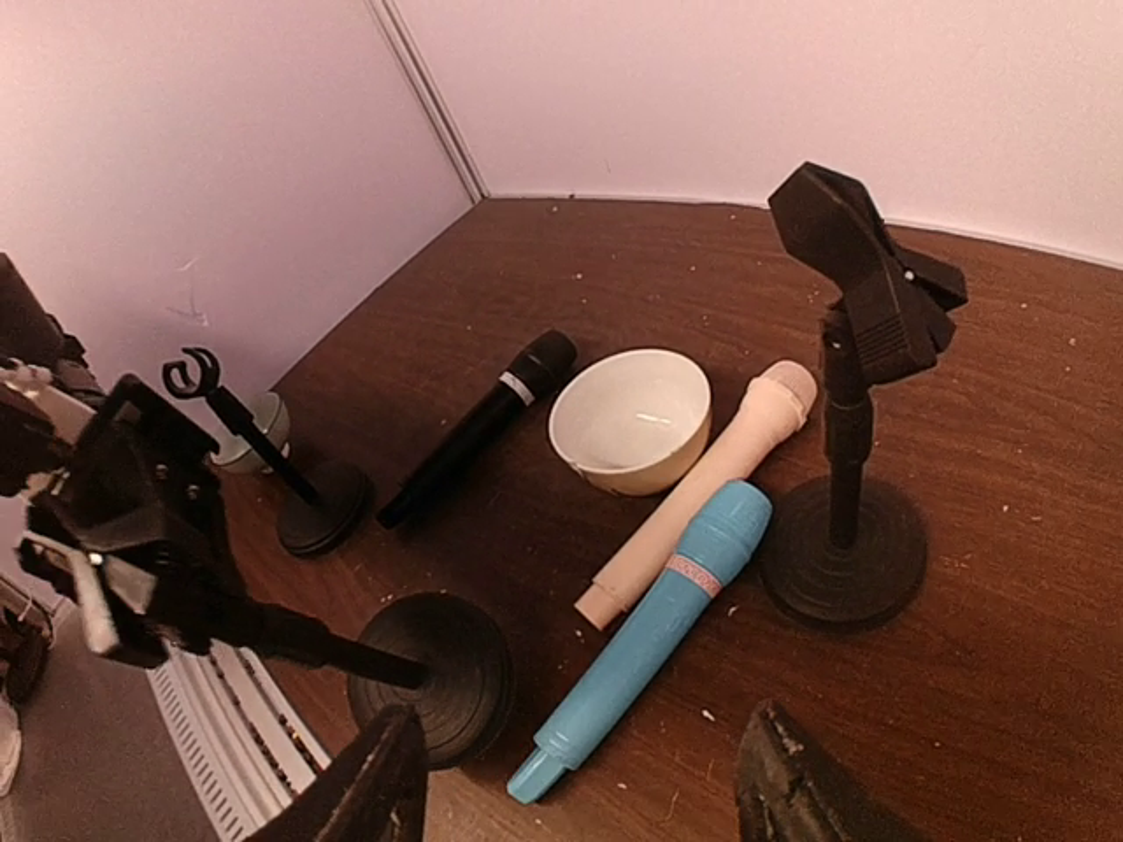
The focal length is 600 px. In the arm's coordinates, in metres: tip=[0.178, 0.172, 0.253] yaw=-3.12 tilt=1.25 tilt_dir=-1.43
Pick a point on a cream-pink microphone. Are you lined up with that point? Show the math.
Cream-pink microphone: pixel (778, 399)
Where the gripper would land if lowered straight down: (735, 839)
Error right in the image ≈ 0.080 m
Error up in the image ≈ 0.266 m
Image right, in the arm's axes = (cos(yaw), sin(yaw)) = (cos(-3.12), sin(-3.12)) = (-1.000, -0.022)
Image up, in the arm's axes = (-sin(yaw), cos(yaw)) = (0.022, -1.000)
Move = error right × image right + error up × image up = 0.080 × (-1.000, -0.022) + 0.266 × (0.022, -1.000) = (-0.074, -0.268) m
Target = tip + move = (0.178, 0.172) + (-0.074, -0.268) = (0.104, -0.096) m
Length of the move = √((-0.074)² + (-0.268)²) = 0.278 m
Lined up (within 0.02 m)? 0.278 ≥ 0.02, so no
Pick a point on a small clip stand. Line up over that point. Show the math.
Small clip stand: pixel (844, 560)
Where the gripper would land if lowered straight down: (735, 839)
Error right in the image ≈ 0.090 m
Error up in the image ≈ 0.146 m
Image right, in the arm's axes = (cos(yaw), sin(yaw)) = (cos(-3.12), sin(-3.12)) = (-1.000, -0.022)
Image up, in the arm's axes = (-sin(yaw), cos(yaw)) = (0.022, -1.000)
Move = error right × image right + error up × image up = 0.090 × (-1.000, -0.022) + 0.146 × (0.022, -1.000) = (-0.087, -0.148) m
Target = tip + move = (0.178, 0.172) + (-0.087, -0.148) = (0.091, 0.024) m
Length of the move = √((-0.087)² + (-0.148)²) = 0.172 m
Already lined up (within 0.02 m)? 0.172 ≥ 0.02, so no
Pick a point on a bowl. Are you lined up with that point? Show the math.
Bowl: pixel (629, 421)
Where the gripper would land if lowered straight down: (735, 839)
Error right in the image ≈ -0.032 m
Error up in the image ≈ 0.305 m
Image right, in the arm's axes = (cos(yaw), sin(yaw)) = (cos(-3.12), sin(-3.12)) = (-1.000, -0.022)
Image up, in the arm's axes = (-sin(yaw), cos(yaw)) = (0.022, -1.000)
Move = error right × image right + error up × image up = -0.032 × (-1.000, -0.022) + 0.305 × (0.022, -1.000) = (0.039, -0.304) m
Target = tip + move = (0.178, 0.172) + (0.039, -0.304) = (0.217, -0.132) m
Length of the move = √(0.039² + (-0.304)²) = 0.306 m
Lined up (within 0.02 m)? 0.306 ≥ 0.02, so no
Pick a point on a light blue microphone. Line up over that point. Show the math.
Light blue microphone: pixel (720, 542)
Where the gripper would land if lowered straight down: (735, 839)
Error right in the image ≈ 0.020 m (measured in the arm's xy plane; from this camera angle, the point appears left of the landing spot)
Error up in the image ≈ 0.163 m
Image right, in the arm's axes = (cos(yaw), sin(yaw)) = (cos(-3.12), sin(-3.12)) = (-1.000, -0.022)
Image up, in the arm's axes = (-sin(yaw), cos(yaw)) = (0.022, -1.000)
Move = error right × image right + error up × image up = 0.020 × (-1.000, -0.022) + 0.163 × (0.022, -1.000) = (-0.016, -0.163) m
Target = tip + move = (0.178, 0.172) + (-0.016, -0.163) = (0.162, 0.009) m
Length of the move = √((-0.016)² + (-0.163)²) = 0.164 m
Already lined up (within 0.02 m)? 0.164 ≥ 0.02, so no
